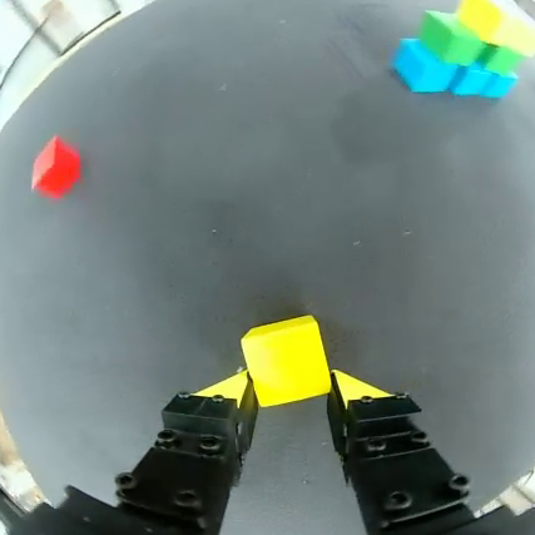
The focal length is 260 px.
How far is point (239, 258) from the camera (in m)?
0.13
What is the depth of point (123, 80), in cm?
14.9
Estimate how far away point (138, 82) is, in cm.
14.7
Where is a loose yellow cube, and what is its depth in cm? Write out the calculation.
Position in the image: (282, 360)
Endpoints: (247, 371), (324, 353)
Size in pixels = sqrt((324 - 247)**2 + (371 - 353)**2) = 79 px
Real size ~ 3.0 cm
Distance from the camera = focal length * real size / size in pixels = 260 * 3.0 / 79 = 9.9 cm
